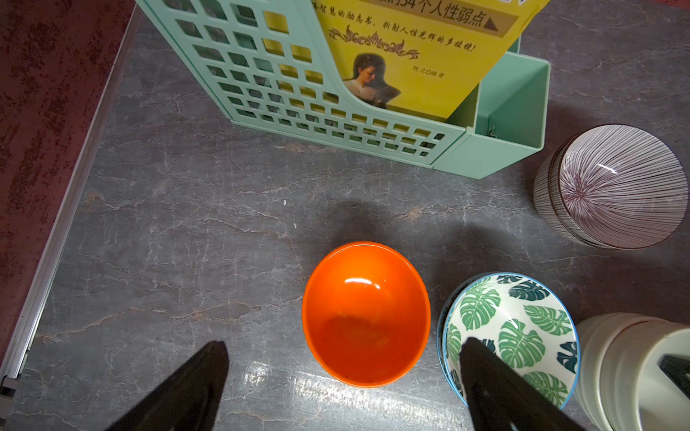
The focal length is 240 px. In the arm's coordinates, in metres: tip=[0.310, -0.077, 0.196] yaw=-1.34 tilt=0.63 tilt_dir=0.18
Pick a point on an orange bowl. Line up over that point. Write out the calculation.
Orange bowl: pixel (365, 302)
Spot straight below the gripper: (337, 292)
Error right in the image ≈ 0.029 m
Error up in the image ≈ -0.012 m
Image right, in the arm's axes = (cos(yaw), sin(yaw)) = (cos(-1.34), sin(-1.34)) = (0.229, -0.973)
Image up, in the arm's axes = (-sin(yaw), cos(yaw)) = (0.973, 0.229)
Move = error right × image right + error up × image up = 0.029 × (0.229, -0.973) + (-0.012) × (0.973, 0.229) = (-0.005, -0.031) m
Target = tip + move = (0.310, -0.077) + (-0.005, -0.031) = (0.305, -0.108) m
Length of the move = √((-0.005)² + (-0.031)²) = 0.031 m
Lined up already (within 0.02 m)? 0.031 ≥ 0.02, so no
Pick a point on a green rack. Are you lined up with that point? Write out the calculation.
Green rack: pixel (279, 90)
Spot straight below the gripper: (337, 292)
Error right in the image ≈ -0.053 m
Error up in the image ≈ 0.173 m
Image right, in the arm's axes = (cos(yaw), sin(yaw)) = (cos(-1.34), sin(-1.34)) = (0.229, -0.973)
Image up, in the arm's axes = (-sin(yaw), cos(yaw)) = (0.973, 0.229)
Move = error right × image right + error up × image up = -0.053 × (0.229, -0.973) + 0.173 × (0.973, 0.229) = (0.156, 0.091) m
Target = tip + move = (0.310, -0.077) + (0.156, 0.091) = (0.466, 0.014) m
Length of the move = √(0.156² + 0.091²) = 0.181 m
Lined up (within 0.02 m)? 0.181 ≥ 0.02, so no
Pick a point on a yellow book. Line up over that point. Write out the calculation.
Yellow book: pixel (415, 51)
Spot straight below the gripper: (337, 292)
Error right in the image ≈ 0.053 m
Error up in the image ≈ 0.165 m
Image right, in the arm's axes = (cos(yaw), sin(yaw)) = (cos(-1.34), sin(-1.34)) = (0.229, -0.973)
Image up, in the arm's axes = (-sin(yaw), cos(yaw)) = (0.973, 0.229)
Move = error right × image right + error up × image up = 0.053 × (0.229, -0.973) + 0.165 × (0.973, 0.229) = (0.173, -0.014) m
Target = tip + move = (0.310, -0.077) + (0.173, -0.014) = (0.483, -0.091) m
Length of the move = √(0.173² + (-0.014)²) = 0.174 m
Lined up already (within 0.02 m)? 0.174 ≥ 0.02, so no
